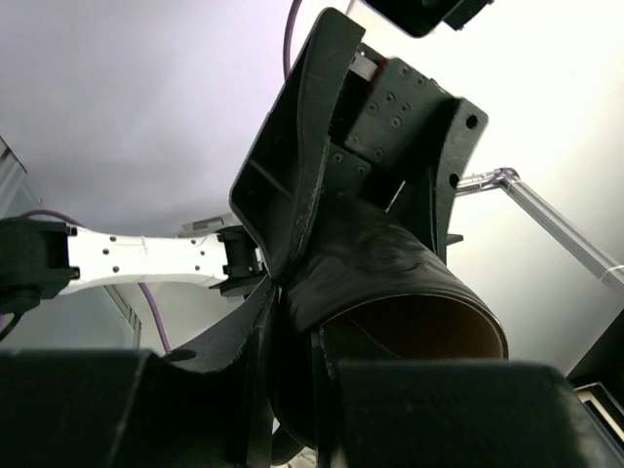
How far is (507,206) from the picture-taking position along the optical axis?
3.458 feet

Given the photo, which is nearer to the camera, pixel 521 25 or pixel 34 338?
pixel 34 338

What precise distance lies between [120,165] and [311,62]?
594mm

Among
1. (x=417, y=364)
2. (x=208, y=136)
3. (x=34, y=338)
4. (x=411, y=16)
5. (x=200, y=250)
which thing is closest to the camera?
(x=417, y=364)

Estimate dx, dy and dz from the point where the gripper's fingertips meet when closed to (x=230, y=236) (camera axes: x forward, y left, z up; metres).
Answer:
(0.390, 0.107, 0.018)

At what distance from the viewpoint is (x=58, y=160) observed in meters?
0.620

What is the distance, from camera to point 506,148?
2.870ft

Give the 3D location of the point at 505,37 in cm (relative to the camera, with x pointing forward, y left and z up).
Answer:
(69.1, -35.7, 36.5)

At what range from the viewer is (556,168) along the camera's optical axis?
960 millimetres

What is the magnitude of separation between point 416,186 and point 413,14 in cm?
8.6

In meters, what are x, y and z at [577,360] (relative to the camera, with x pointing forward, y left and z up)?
(2.062, -1.460, -0.676)

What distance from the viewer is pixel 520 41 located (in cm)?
70.3

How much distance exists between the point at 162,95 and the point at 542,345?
6.416 feet

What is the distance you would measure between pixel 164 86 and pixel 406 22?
48.9cm

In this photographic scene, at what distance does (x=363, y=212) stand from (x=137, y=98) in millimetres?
559

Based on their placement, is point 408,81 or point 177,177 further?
point 177,177

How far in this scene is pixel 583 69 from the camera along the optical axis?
2.556ft

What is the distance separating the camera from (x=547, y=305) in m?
1.529

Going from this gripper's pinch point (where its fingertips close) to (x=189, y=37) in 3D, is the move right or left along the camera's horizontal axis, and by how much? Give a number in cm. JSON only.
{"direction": "left", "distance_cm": 16.7}

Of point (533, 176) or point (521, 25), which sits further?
point (533, 176)

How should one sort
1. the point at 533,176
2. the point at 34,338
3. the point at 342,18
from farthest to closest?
the point at 533,176, the point at 34,338, the point at 342,18

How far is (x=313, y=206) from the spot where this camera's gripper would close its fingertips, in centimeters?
3.2

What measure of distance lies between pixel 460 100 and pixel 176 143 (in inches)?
21.90

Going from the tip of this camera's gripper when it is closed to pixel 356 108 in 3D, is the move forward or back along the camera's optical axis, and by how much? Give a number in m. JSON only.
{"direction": "forward", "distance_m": 0.044}

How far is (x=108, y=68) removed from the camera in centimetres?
54.5

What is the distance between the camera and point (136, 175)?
2.203 ft

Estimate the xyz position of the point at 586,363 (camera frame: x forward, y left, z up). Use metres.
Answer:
(2.077, -1.519, -0.697)
